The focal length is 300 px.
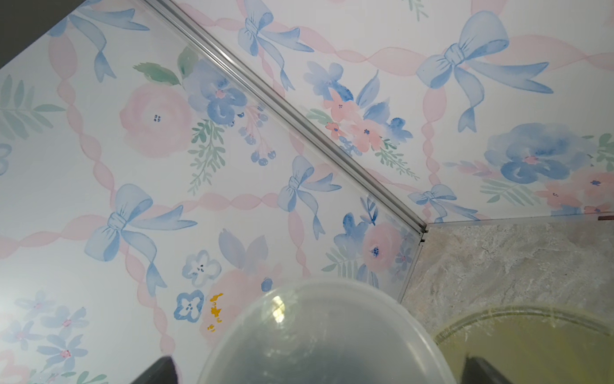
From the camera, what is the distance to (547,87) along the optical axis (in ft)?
1.32

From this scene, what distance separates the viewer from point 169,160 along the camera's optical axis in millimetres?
638

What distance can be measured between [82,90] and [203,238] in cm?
33.8

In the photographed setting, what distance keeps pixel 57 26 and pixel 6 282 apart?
429mm

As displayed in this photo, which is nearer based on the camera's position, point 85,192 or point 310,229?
point 85,192

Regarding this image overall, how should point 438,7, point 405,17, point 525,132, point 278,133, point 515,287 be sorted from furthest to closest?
point 278,133 > point 515,287 > point 525,132 > point 405,17 > point 438,7

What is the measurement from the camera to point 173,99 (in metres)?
0.66

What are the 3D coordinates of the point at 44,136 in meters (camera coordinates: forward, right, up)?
(0.554, -0.455, 0.089)

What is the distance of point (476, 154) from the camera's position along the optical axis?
0.56 m

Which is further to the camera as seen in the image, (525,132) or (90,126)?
(90,126)

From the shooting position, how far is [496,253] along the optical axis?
24.23 inches

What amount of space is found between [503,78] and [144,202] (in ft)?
2.15

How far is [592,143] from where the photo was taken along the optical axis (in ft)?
1.39

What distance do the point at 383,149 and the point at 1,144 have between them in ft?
2.32

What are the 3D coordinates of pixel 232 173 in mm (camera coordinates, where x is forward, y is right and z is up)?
(693, -167, 38)

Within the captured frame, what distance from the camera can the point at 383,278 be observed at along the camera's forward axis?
83.6 centimetres

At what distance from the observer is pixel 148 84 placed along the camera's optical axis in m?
0.64

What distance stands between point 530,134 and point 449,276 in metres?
0.35

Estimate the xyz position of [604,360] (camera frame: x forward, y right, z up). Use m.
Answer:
(0.199, 0.218, -0.115)

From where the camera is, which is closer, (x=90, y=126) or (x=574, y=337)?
(x=574, y=337)

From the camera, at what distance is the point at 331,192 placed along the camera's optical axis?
2.619 ft

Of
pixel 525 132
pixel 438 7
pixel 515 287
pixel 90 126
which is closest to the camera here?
pixel 438 7

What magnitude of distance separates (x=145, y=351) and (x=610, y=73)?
830 millimetres
